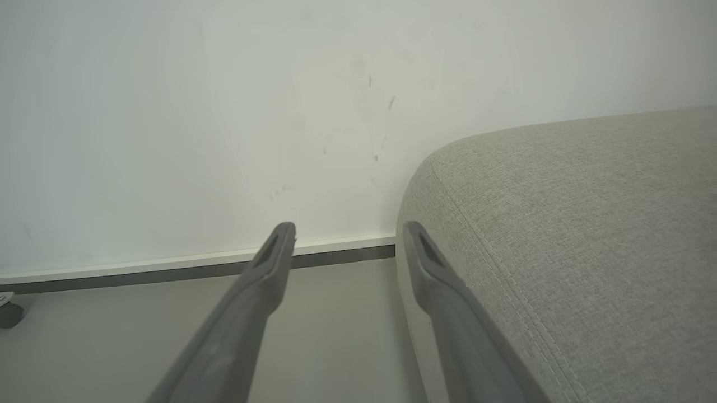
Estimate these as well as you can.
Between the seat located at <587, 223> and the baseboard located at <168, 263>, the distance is 27.9 in.
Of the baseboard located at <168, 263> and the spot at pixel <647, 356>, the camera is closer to the spot at pixel <647, 356>.
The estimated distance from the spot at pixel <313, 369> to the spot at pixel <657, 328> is 17.2 in.
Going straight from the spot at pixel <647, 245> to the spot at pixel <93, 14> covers 25.0 in.
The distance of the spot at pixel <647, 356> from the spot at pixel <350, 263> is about 20.5 in.
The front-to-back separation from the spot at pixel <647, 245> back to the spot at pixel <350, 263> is 18.3 in.
